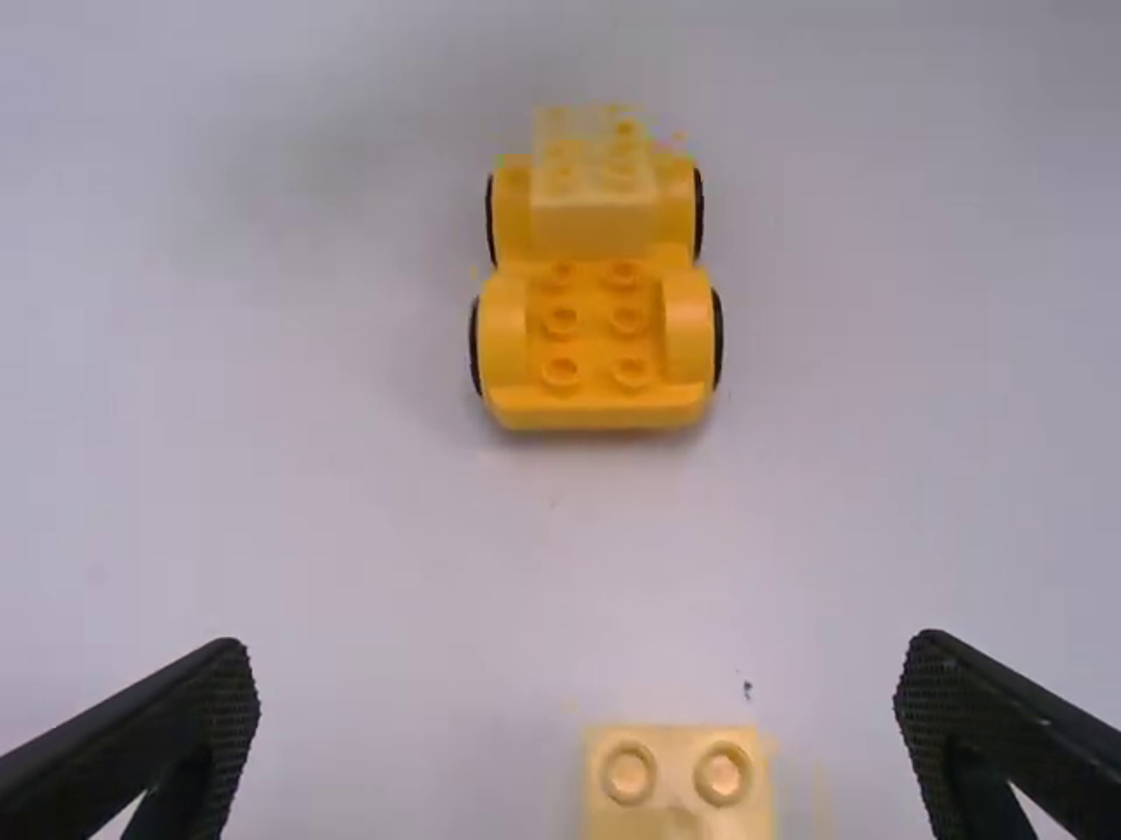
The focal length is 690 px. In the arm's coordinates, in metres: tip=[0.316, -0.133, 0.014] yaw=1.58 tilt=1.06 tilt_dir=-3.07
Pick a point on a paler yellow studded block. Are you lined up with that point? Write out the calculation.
Paler yellow studded block: pixel (594, 209)
Where the gripper would land if lowered straight down: (599, 723)
Offset right in the picture ~ 0.002 m
Offset up in the picture ~ 0.117 m
Picture right, in the arm's axes = (cos(yaw), sin(yaw)) = (cos(1.58), sin(1.58)) = (-0.009, 1.000)
Picture up, in the arm's axes = (-sin(yaw), cos(yaw)) = (-1.000, -0.009)
Move = offset right * picture right + offset up * picture up = 0.002 * (-0.009, 1.000) + 0.117 * (-1.000, -0.009) = (-0.117, 0.001) m
Target = tip + move = (0.316, -0.133) + (-0.117, 0.001) = (0.199, -0.132) m
Length of the move = sqrt((-0.117)**2 + 0.001**2) = 0.117 m
Lined up (within 0.02 m)? 0.117 >= 0.02, so no
